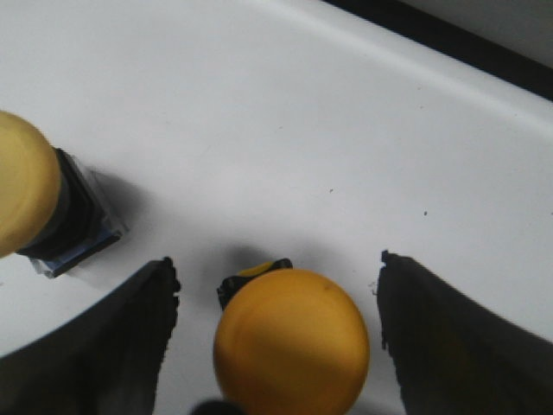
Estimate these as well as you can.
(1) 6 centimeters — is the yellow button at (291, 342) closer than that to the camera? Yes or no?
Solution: no
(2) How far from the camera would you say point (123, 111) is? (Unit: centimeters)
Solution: 18.4 centimeters
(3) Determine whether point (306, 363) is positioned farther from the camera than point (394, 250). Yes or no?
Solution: no
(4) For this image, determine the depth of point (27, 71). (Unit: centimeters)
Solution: 18.1 centimeters
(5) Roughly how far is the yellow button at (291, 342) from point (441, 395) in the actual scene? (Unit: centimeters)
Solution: 3.5 centimeters
